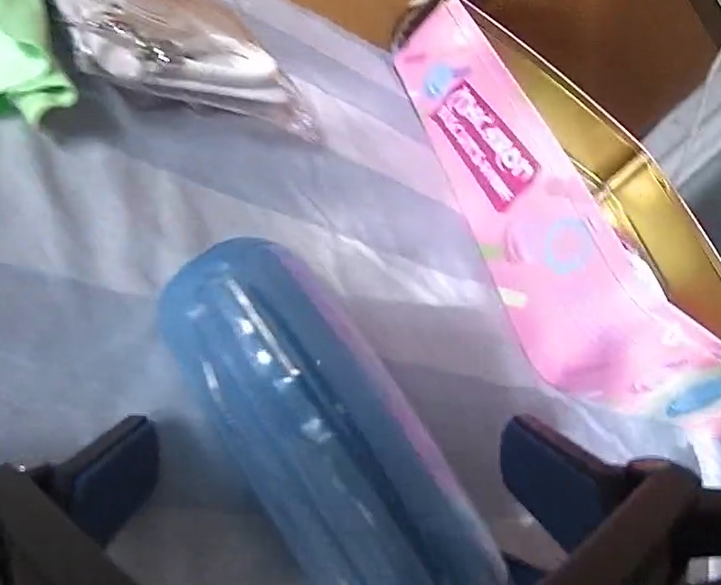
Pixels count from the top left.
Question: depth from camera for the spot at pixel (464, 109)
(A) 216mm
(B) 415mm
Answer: (B) 415mm

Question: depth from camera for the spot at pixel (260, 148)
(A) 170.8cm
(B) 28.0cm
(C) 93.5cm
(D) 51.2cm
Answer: (B) 28.0cm

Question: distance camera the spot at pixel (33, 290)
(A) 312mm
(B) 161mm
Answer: (B) 161mm

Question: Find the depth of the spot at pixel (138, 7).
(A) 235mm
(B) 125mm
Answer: (A) 235mm

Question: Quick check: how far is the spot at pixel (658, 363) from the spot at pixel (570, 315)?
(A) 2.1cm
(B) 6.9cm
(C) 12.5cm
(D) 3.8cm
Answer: (B) 6.9cm

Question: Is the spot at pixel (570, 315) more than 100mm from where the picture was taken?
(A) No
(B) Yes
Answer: (B) Yes

